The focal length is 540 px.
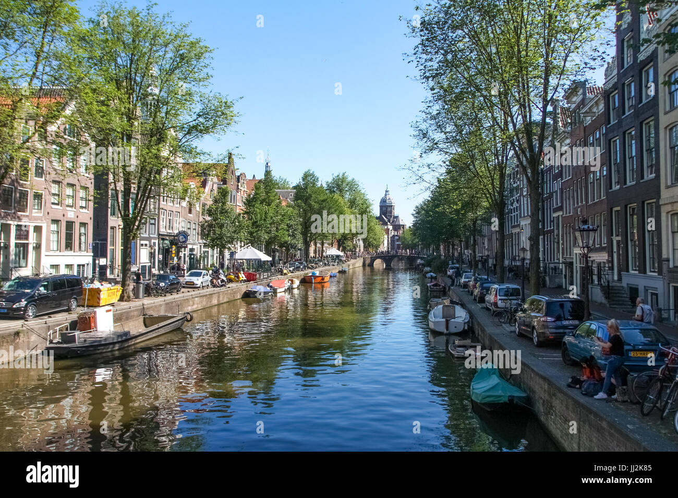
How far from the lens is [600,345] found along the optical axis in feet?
40.9

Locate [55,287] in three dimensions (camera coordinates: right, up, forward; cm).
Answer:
(-1349, -182, 2559)

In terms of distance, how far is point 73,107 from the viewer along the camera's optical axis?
2970cm

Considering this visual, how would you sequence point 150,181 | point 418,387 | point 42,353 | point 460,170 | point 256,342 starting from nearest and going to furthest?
point 418,387, point 42,353, point 256,342, point 150,181, point 460,170

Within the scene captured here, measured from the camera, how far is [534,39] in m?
23.6

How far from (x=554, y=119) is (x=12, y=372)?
80.6ft

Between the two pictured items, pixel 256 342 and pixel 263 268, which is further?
pixel 263 268

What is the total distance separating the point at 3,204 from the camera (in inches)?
1291

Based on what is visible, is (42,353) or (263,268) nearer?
(42,353)

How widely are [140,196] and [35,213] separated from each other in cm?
673

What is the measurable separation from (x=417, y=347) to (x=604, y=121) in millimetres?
20523

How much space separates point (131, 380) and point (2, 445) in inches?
244

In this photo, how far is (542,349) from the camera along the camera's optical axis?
18359mm

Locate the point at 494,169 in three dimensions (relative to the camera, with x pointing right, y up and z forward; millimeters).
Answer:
(10694, 5482, 37062)

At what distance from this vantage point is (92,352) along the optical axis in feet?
69.5

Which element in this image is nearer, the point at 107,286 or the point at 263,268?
the point at 107,286

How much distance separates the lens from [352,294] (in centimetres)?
5547

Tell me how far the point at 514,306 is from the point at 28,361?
70.4ft

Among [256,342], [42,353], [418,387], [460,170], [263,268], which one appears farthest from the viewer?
[263,268]

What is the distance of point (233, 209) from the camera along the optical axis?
215 ft

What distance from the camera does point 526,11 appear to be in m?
23.0

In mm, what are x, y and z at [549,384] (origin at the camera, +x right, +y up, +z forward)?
(4889, -3156, 12492)

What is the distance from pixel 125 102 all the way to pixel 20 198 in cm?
985
